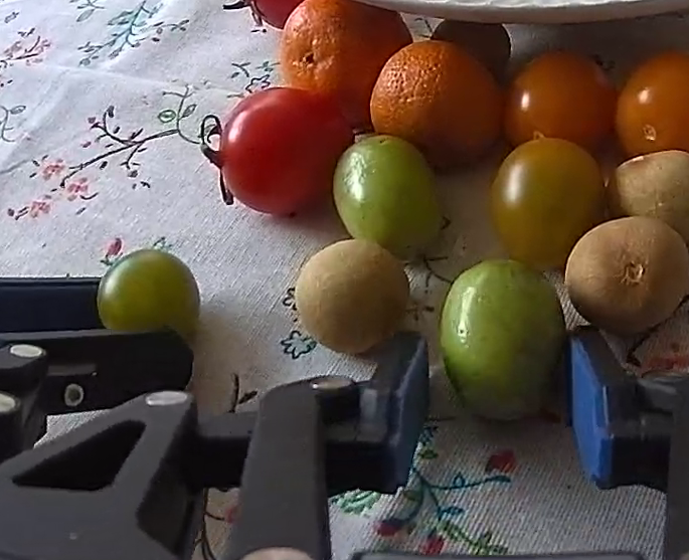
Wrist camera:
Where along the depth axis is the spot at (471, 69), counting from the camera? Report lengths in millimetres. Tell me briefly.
Close to 191 mm.
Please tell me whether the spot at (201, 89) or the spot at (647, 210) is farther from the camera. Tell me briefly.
Looks like the spot at (201, 89).
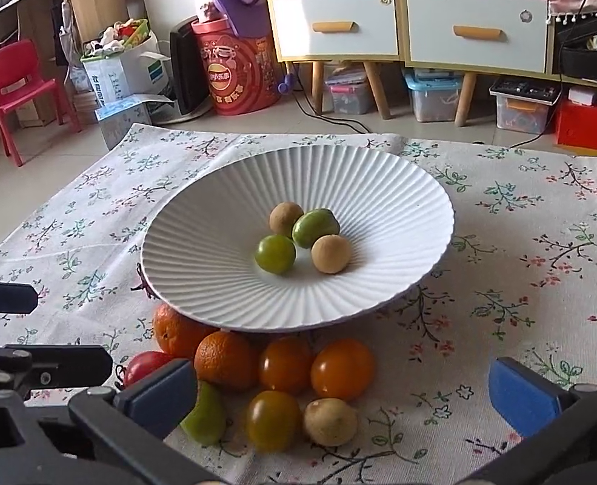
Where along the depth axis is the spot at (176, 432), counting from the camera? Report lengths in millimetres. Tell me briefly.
Close to 232 mm.
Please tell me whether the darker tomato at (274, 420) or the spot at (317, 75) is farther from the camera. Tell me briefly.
Looks like the spot at (317, 75).
